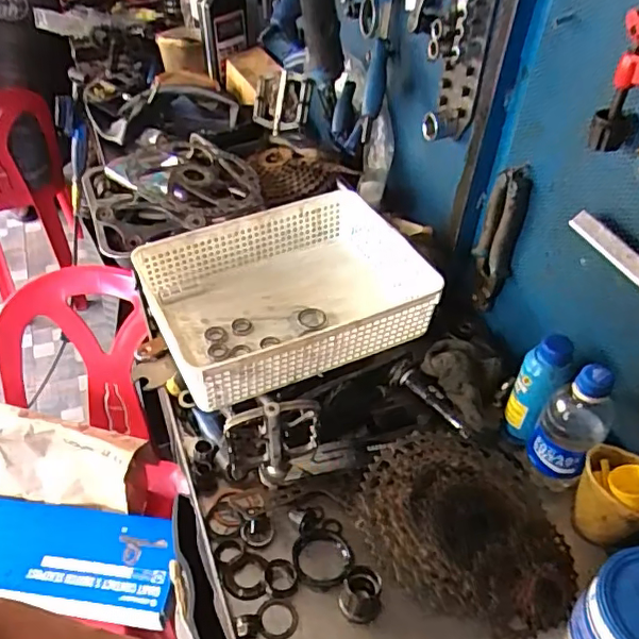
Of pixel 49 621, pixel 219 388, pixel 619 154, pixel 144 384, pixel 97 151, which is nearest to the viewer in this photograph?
pixel 49 621

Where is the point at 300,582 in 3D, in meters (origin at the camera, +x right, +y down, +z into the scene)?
(-0.019, 0.260, 0.570)

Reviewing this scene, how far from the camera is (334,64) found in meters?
0.648

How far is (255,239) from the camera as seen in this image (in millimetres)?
853

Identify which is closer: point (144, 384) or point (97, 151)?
point (144, 384)

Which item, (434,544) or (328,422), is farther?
(328,422)

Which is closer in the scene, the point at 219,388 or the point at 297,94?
the point at 219,388

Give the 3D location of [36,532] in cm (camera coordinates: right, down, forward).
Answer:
(-49.4, 37.1, 97.9)

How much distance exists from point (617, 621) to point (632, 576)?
4.1 centimetres

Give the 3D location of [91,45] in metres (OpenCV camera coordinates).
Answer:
(-0.571, -0.679, 1.513)

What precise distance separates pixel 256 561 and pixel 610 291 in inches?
17.10

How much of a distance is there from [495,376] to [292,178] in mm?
441

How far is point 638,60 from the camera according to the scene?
1.625 feet

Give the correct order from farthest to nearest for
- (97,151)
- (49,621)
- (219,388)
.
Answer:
(97,151)
(219,388)
(49,621)

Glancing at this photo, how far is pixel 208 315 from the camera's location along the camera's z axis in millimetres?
795

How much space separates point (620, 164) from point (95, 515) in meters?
0.930

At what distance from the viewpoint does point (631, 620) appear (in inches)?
18.81

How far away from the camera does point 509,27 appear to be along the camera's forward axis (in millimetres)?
639

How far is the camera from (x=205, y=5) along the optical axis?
4.363ft

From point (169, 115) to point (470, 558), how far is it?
1.069 meters

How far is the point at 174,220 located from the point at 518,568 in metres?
0.616

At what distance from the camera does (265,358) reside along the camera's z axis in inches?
25.78

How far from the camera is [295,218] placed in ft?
2.808
